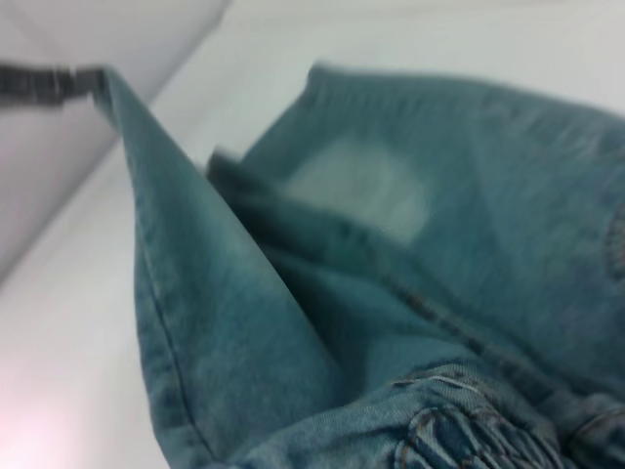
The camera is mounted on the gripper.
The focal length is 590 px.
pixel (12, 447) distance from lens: 0.563m.
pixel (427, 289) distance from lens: 0.369m.
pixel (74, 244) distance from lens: 0.753m.
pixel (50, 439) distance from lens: 0.534m.
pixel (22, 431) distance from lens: 0.568m.
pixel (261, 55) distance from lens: 0.755m.
